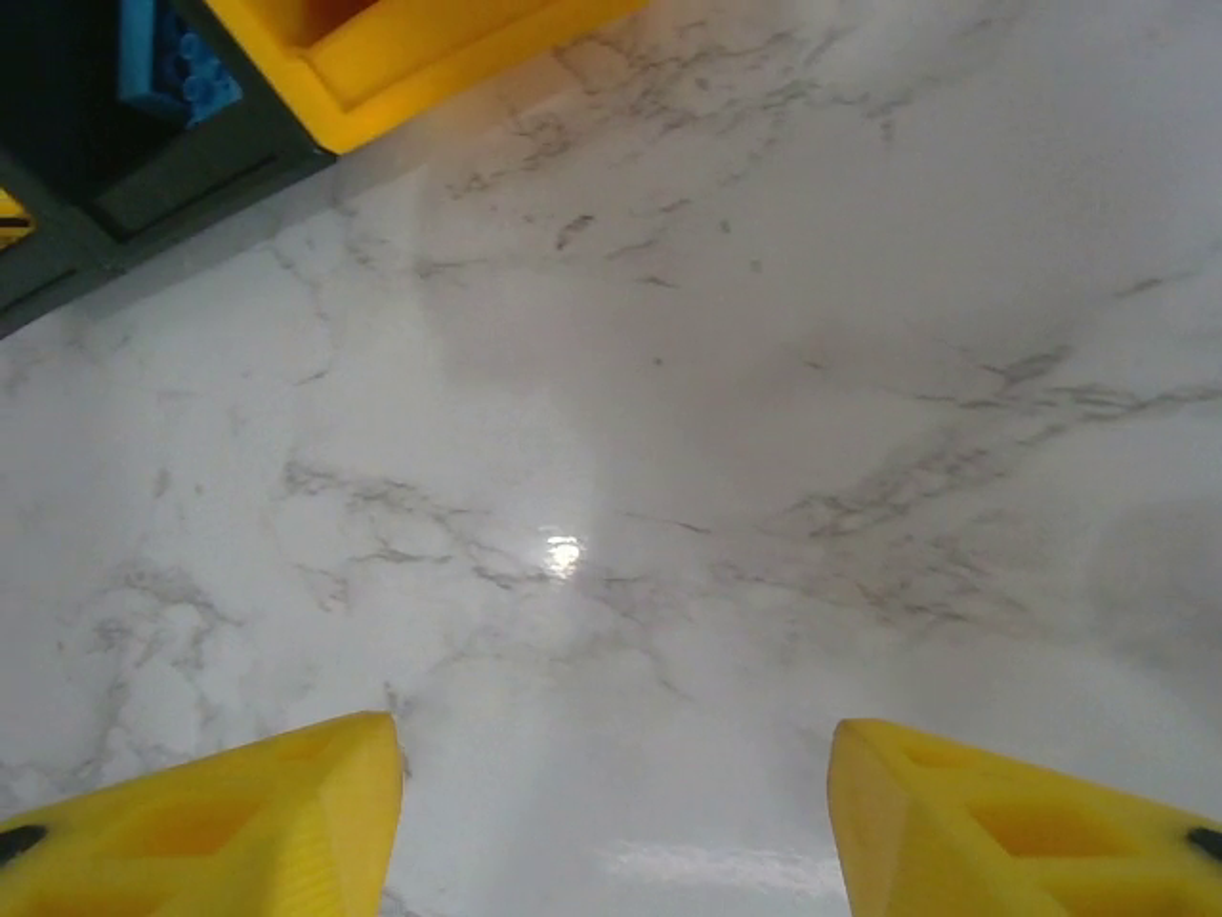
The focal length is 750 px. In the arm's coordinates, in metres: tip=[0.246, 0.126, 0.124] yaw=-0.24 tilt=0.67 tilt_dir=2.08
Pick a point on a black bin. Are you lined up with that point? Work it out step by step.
Black bin: pixel (172, 182)
Going straight down, the gripper lands at: (829, 623)
Error right in the image ≈ -0.210 m
Error up in the image ≈ 0.141 m
Image right, in the arm's axes = (cos(yaw), sin(yaw)) = (cos(-0.24), sin(-0.24)) = (0.971, -0.238)
Image up, in the arm's axes = (-sin(yaw), cos(yaw)) = (0.238, 0.971)
Move = error right · image right + error up · image up = -0.210 · (0.971, -0.238) + 0.141 · (0.238, 0.971) = (-0.170, 0.187) m
New position = tip + move = (0.246, 0.126) + (-0.170, 0.187) = (0.076, 0.313) m
Distance to move = √((-0.170)² + 0.187²) = 0.253 m
Lined up (within 0.02 m)? 0.253 ≥ 0.02, so no
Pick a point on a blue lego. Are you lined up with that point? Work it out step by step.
Blue lego: pixel (172, 67)
Going straight down, the gripper lands at: (829, 623)
Error right in the image ≈ -0.229 m
Error up in the image ≈ 0.193 m
Image right, in the arm's axes = (cos(yaw), sin(yaw)) = (cos(-0.24), sin(-0.24)) = (0.971, -0.238)
Image up, in the arm's axes = (-sin(yaw), cos(yaw)) = (0.238, 0.971)
Move = error right · image right + error up · image up = -0.229 · (0.971, -0.238) + 0.193 · (0.238, 0.971) = (-0.176, 0.242) m
New position = tip + move = (0.246, 0.126) + (-0.176, 0.242) = (0.070, 0.368) m
Distance to move = √((-0.176)² + 0.242²) = 0.299 m
Lined up (within 0.02 m)? 0.299 ≥ 0.02, so no
